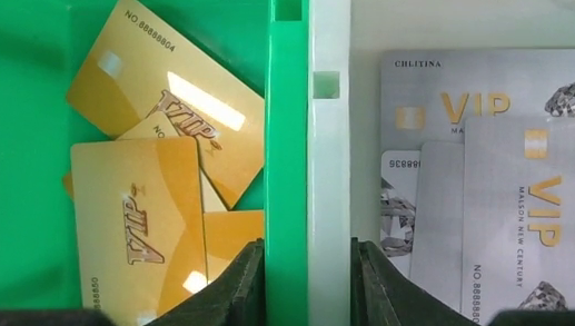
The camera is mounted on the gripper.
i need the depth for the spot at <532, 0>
The camera is 128 mm from the spot at <532, 0>.
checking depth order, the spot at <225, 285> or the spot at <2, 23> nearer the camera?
It's the spot at <225, 285>.
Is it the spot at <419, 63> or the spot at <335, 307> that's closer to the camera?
The nearer one is the spot at <335, 307>.
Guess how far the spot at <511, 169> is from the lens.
Close to 181 mm.
